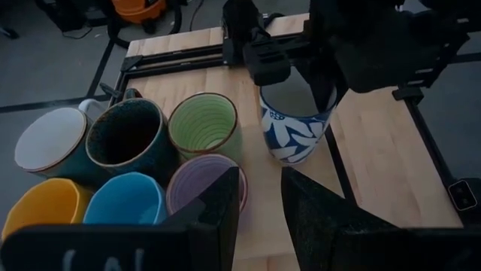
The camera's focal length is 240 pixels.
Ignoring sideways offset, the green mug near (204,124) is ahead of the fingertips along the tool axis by 21.5 cm.
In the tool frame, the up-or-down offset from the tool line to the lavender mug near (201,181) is 9.0 cm down.
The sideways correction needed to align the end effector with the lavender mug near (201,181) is 5.8 cm left.
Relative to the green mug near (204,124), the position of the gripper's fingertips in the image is lower.
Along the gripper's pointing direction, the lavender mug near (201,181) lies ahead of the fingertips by 15.5 cm.
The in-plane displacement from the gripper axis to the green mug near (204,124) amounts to 6.2 cm left and 3.9 cm down.
